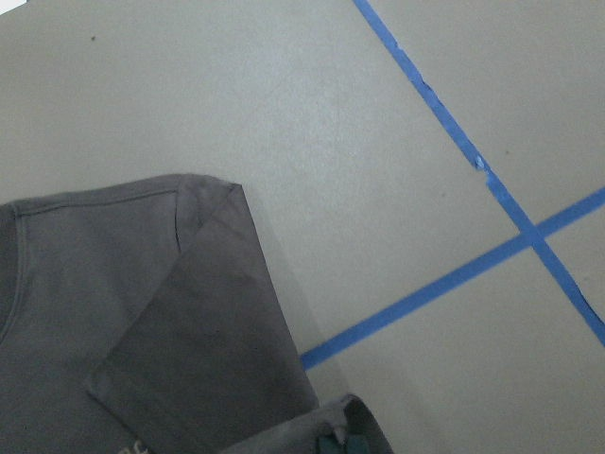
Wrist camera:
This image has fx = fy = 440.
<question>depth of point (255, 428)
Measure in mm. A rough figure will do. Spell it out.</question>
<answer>Two hundred sixty-two millimetres</answer>
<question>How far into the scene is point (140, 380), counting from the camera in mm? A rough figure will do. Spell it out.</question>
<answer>Two hundred eighty millimetres</answer>
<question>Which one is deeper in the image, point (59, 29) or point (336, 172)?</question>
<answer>Point (59, 29)</answer>
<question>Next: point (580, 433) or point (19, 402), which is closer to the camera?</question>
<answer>Point (580, 433)</answer>
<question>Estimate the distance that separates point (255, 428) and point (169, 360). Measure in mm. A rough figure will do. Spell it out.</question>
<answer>Seventy millimetres</answer>
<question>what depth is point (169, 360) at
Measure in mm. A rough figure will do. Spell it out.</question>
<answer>Two hundred eighty-one millimetres</answer>
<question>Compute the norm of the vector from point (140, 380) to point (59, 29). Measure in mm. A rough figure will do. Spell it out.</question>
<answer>Three hundred seventeen millimetres</answer>
